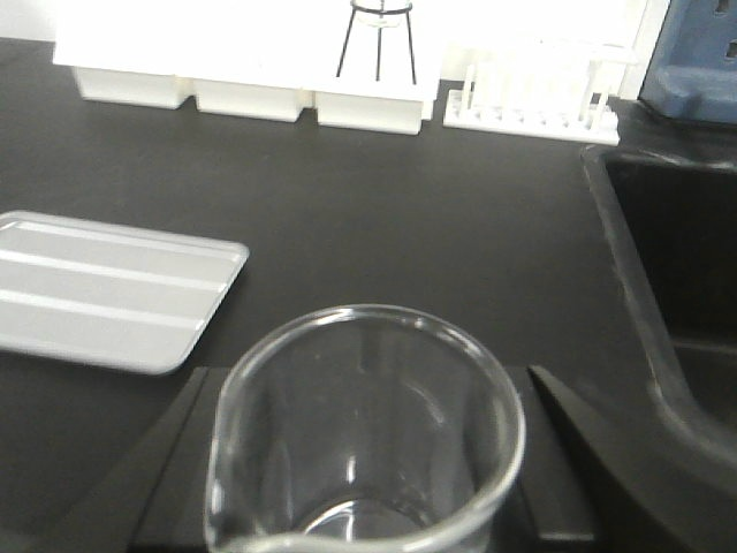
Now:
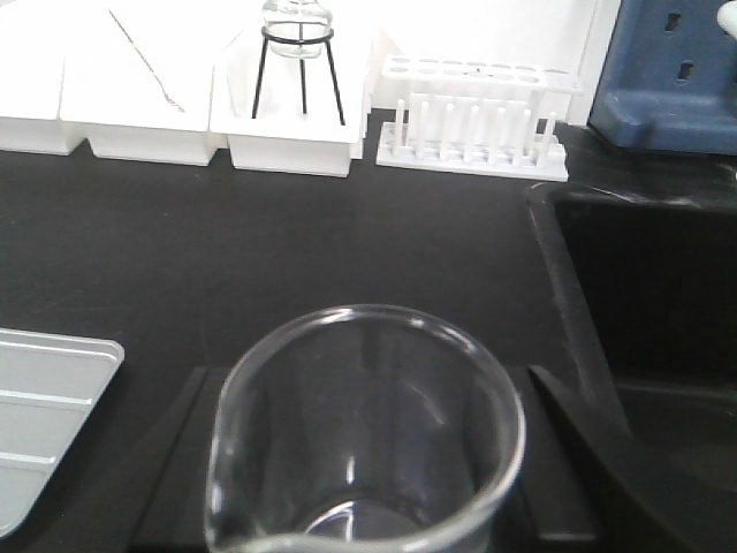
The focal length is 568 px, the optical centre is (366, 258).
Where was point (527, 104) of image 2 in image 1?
[585, 73]
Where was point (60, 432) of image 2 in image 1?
[204, 305]
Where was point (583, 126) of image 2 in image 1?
[634, 100]
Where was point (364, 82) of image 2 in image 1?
[438, 48]
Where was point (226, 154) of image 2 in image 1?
[311, 113]
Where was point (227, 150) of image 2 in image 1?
[312, 109]
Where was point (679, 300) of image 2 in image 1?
[718, 260]
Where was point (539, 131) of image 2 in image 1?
[593, 102]
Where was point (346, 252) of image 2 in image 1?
[419, 193]
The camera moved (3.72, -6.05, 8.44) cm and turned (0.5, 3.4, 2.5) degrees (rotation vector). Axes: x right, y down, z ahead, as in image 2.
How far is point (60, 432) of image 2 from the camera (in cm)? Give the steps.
Same point in image 1: (204, 305)
Lens distortion: small
Corrected for the turn = (204, 305) rotated by (-0.5, -3.4, -2.5) degrees = (169, 319)
Disparity in y = 319 - 432 = -113 px
Pixels from centre = 319 - 258 = 61 px
Depth = (focal length × move down - pixels from centre × move ahead) / disparity = (568 × (-6.05) - 61 × 8.44) / (-113) = (-3436.4 - 514.84) / (-113) = -3951.24 / (-113) = 35.0 cm
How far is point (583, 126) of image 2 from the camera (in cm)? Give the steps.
Same point in image 1: (634, 100)
Lens distortion: small
Corrected for the turn = (634, 100) rotated by (-0.5, -3.4, -2.5) degrees = (587, 99)
Disparity in y = 99 - 126 = -27 px
Pixels from centre = 99 - 258 = -159 px
Depth = (focal length × move down - pixels from centre × move ahead) / disparity = (568 × (-6.05) - (-159) × 8.44) / (-27) = (-3436.4 - (-1341.96)) / (-27) = -2094.44 / (-27) = 77.6 cm
